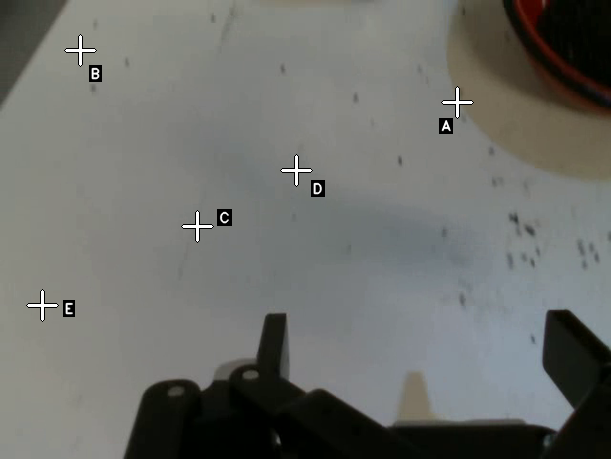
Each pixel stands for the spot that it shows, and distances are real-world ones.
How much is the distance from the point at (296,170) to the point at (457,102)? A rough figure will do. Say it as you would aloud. Four inches.
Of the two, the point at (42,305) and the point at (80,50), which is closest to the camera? The point at (42,305).
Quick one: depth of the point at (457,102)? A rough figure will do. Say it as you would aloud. Thirteen inches.
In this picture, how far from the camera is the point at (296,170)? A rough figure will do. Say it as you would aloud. Thirteen inches.
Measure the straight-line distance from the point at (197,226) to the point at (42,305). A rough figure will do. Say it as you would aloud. Four inches.
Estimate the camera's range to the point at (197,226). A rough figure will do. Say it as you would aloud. Thirteen inches.
